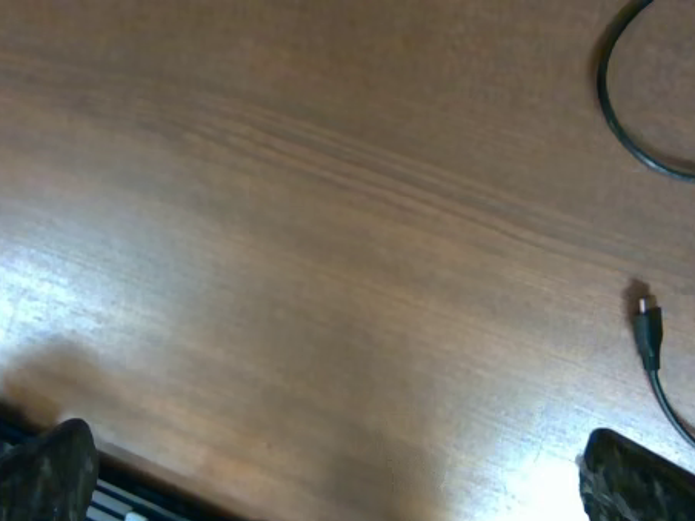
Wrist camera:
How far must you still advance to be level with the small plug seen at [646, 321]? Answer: 0.225 m
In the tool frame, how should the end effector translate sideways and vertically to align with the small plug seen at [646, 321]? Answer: right by 0.205 m, down by 0.099 m
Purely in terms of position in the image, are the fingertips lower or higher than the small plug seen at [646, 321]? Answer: lower
